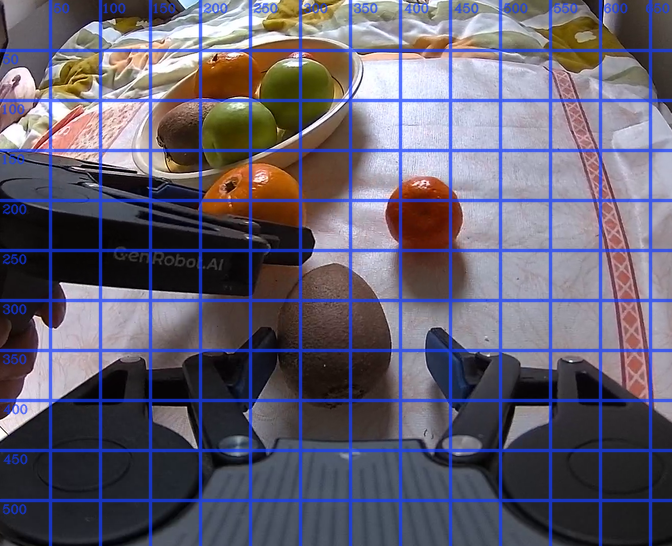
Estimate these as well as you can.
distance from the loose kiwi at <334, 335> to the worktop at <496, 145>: 184 mm.
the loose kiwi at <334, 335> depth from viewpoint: 142 mm.
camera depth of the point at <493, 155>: 232 mm.
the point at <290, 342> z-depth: 142 mm.
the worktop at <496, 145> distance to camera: 236 mm.
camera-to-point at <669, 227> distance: 146 mm.
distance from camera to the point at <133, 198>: 121 mm.
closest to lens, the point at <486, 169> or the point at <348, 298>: The point at <348, 298>.
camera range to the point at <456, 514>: 43 mm.
